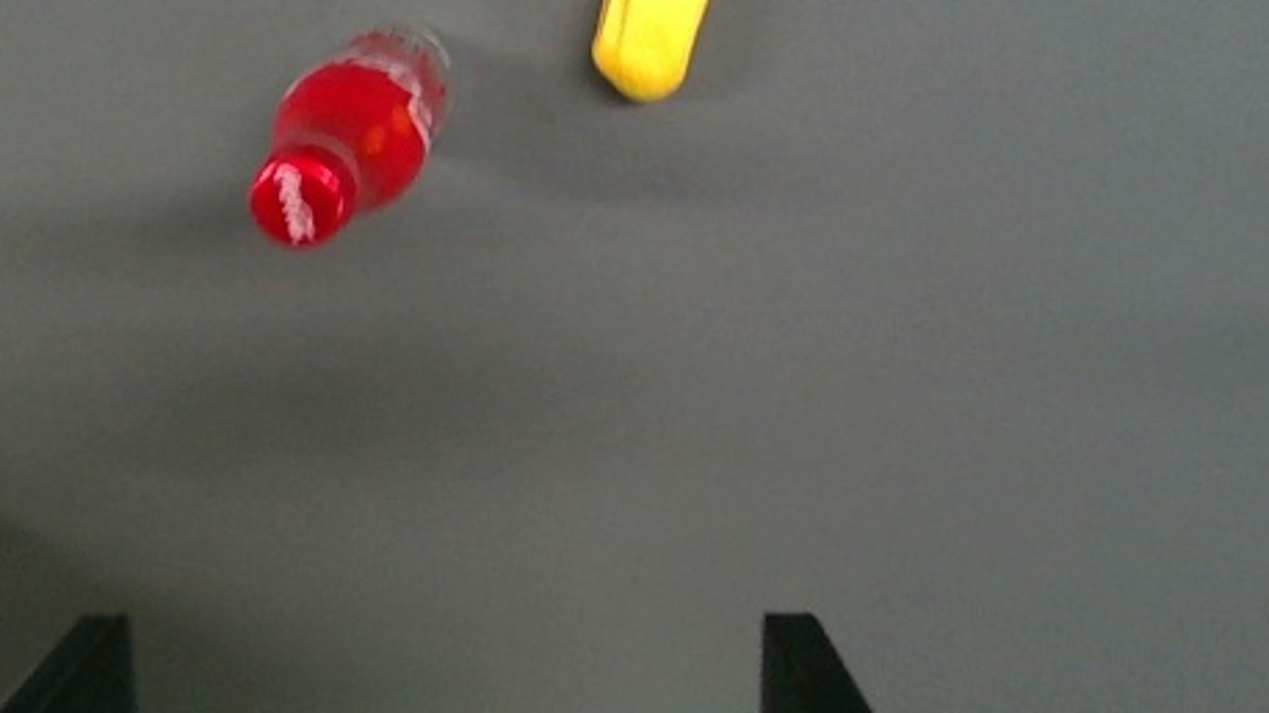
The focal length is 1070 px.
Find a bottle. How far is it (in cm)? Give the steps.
Location: (358, 122)
Opposite edges: (306, 76), (393, 194)
Size in pixels = √((393 - 306)² + (194 - 76)²) = 147 px
Actual size ≈ 4.7 cm
Depth = focal length · actual size / size in pixels = 1070 · 4.7 / 147 = 34.2 cm
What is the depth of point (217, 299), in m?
0.498
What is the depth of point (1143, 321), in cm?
48.2
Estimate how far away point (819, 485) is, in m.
0.518
